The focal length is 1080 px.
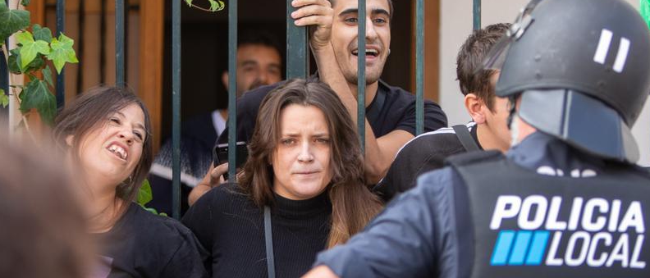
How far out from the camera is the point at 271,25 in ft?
26.7

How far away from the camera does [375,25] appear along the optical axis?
346 centimetres

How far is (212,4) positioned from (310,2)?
31 centimetres

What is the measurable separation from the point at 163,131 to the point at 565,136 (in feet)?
15.2

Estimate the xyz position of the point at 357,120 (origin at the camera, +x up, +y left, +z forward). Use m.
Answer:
(0.05, -0.09, 3.07)

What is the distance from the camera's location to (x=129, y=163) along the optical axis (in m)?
2.93

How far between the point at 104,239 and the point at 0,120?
0.46 meters

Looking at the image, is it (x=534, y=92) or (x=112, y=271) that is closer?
(x=534, y=92)

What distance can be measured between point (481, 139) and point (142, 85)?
2906 mm

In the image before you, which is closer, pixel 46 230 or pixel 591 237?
pixel 46 230

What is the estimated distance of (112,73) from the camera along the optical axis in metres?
5.58

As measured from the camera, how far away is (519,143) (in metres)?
2.04

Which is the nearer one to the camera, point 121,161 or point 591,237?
point 591,237

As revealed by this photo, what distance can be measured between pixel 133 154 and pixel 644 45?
4.74 ft

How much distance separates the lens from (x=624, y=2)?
2.09m

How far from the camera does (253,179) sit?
2925 millimetres

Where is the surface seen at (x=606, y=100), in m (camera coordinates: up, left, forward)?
(0.07, -0.52, 2.02)

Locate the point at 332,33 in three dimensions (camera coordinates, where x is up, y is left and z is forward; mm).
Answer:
(334, -24, 3426)

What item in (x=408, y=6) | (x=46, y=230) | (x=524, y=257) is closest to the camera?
(x=46, y=230)

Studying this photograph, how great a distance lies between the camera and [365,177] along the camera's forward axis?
299 centimetres

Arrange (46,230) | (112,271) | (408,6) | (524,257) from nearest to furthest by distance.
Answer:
(46,230), (524,257), (112,271), (408,6)

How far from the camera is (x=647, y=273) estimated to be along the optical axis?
6.41 ft

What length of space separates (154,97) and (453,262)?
12.1ft
